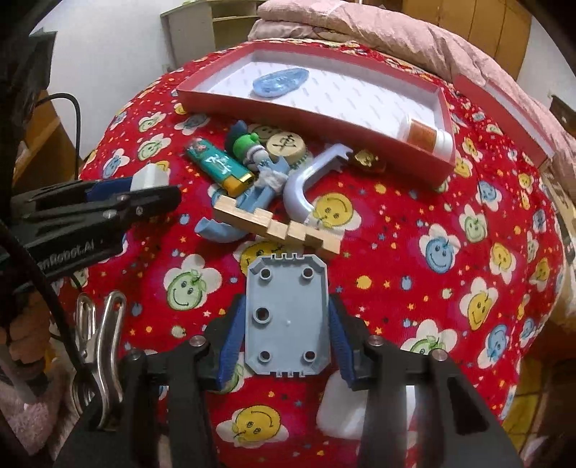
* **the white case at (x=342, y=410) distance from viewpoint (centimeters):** 8.4
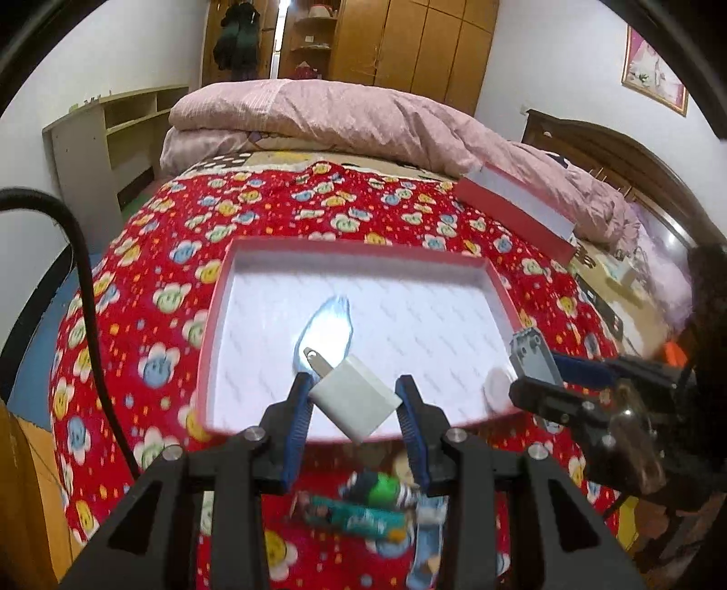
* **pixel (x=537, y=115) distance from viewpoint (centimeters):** 146.9
